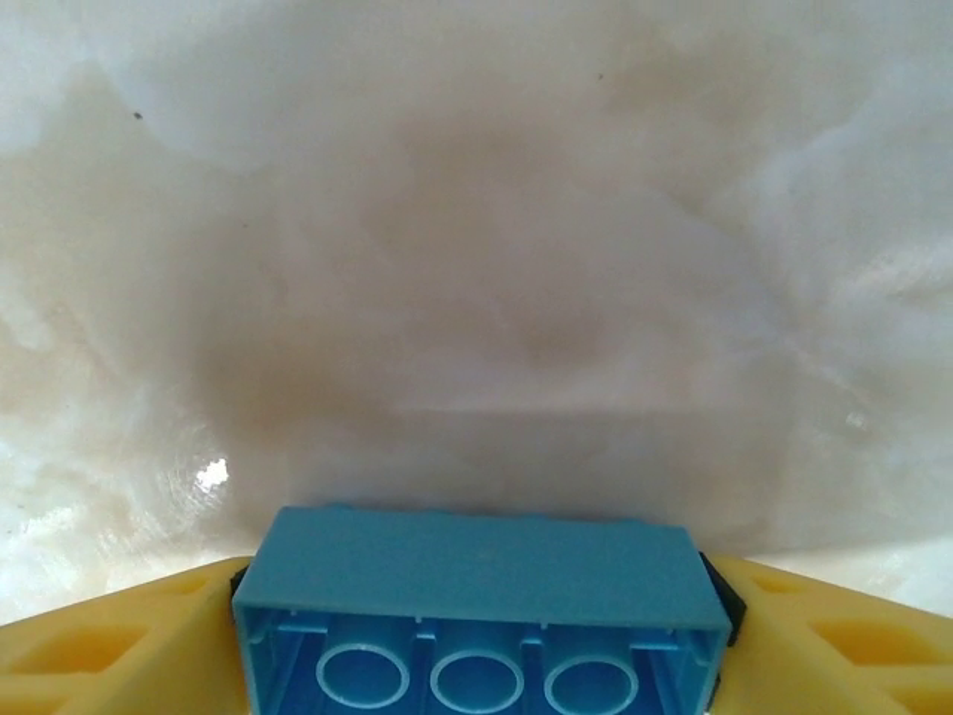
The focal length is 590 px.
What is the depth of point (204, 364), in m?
0.086
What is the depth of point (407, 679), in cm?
8.1
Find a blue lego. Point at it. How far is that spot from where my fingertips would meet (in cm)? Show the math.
Where the fingertips would meet: at (480, 585), depth: about 9.3 cm
Blue lego: at (384, 611), depth: about 7.6 cm
Forward = object depth - fingertip depth = 7.6 - 9.3 = -1.7 cm
Right of the fingertips: about -1.3 cm
Down from the fingertips: about -0.3 cm
Straight-line distance = sqrt(forward^2 + right^2 + down^2) = sqrt((-1.7)^2 + (-1.3)^2 + (-0.3)^2) = 2.2 cm
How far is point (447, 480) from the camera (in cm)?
9.4
